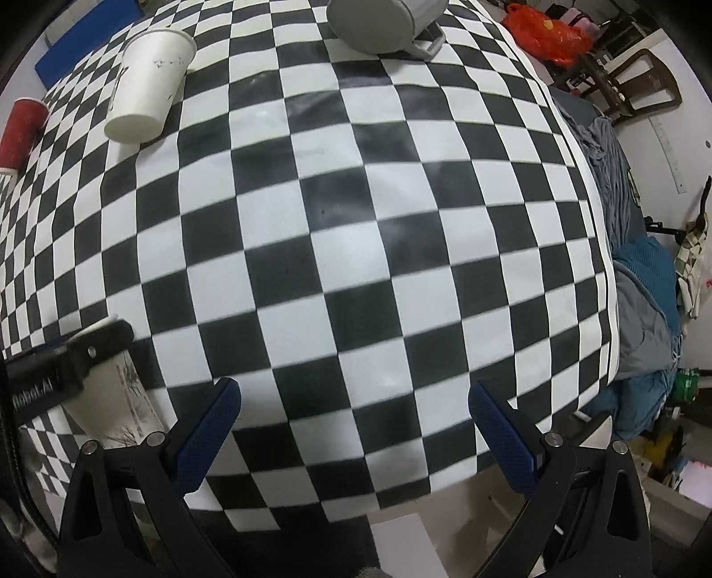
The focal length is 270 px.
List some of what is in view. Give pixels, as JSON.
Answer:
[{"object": "white wall", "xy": [685, 146]}]

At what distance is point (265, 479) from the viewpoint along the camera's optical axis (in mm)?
170

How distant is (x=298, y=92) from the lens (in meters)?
0.166

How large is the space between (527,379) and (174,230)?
29.8 centimetres

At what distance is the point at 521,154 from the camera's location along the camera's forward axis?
18.7 cm

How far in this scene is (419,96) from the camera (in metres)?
0.176

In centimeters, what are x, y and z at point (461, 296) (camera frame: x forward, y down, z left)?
(18.2, -0.4, -7.5)

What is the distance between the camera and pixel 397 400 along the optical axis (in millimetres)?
178

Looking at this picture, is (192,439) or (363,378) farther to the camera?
(363,378)

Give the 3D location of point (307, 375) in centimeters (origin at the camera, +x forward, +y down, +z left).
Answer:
(17.2, 4.8, 3.0)

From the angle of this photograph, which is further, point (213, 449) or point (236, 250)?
point (236, 250)

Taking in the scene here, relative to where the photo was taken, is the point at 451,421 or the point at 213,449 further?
the point at 451,421

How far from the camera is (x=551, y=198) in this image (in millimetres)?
191

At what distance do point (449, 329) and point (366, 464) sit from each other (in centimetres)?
11.6

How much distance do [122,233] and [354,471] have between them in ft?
0.843

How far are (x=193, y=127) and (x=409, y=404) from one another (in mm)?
268

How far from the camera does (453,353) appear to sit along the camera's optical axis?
0.182m

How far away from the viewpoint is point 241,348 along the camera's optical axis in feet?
0.548
